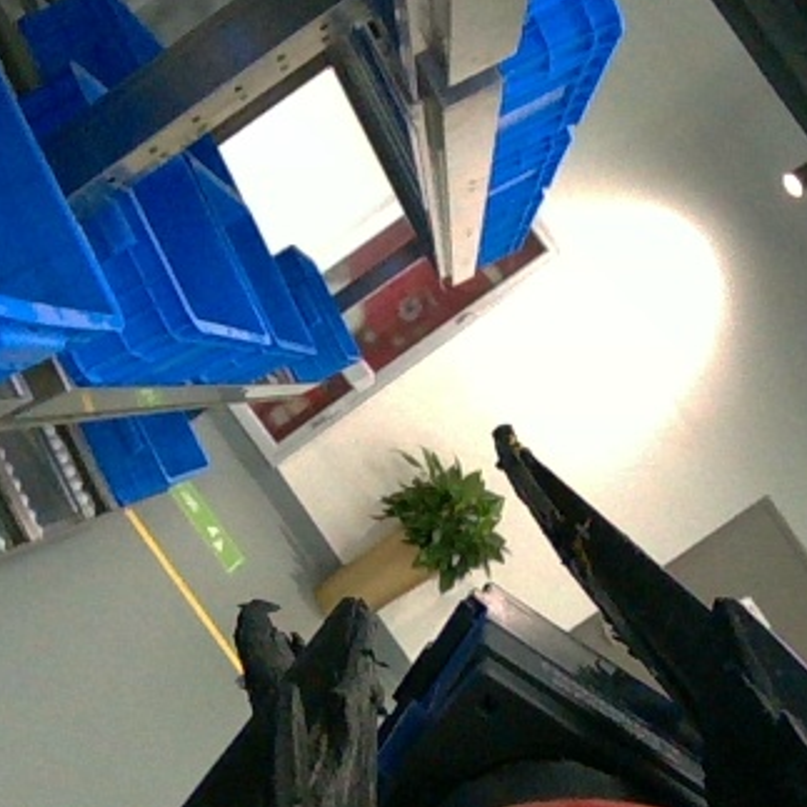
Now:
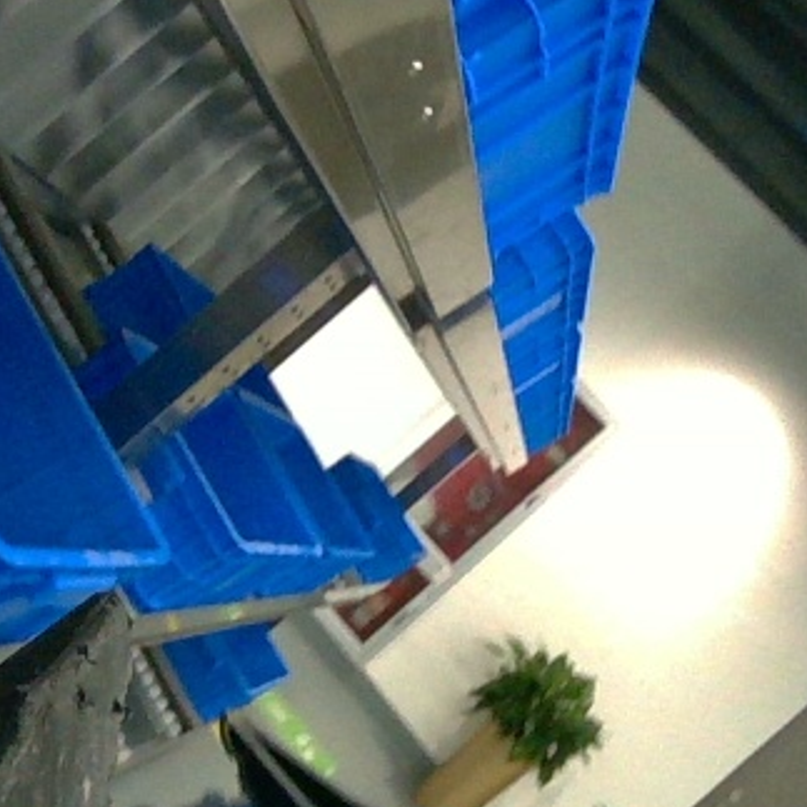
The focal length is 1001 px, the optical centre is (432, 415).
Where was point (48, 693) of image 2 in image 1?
on the gripper
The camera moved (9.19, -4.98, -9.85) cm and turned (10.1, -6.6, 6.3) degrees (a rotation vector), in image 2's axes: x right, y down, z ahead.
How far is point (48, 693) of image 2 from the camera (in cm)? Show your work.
Match in image 1: it moves with the camera, so can't triangulate
Depth ≈ 8.2 cm
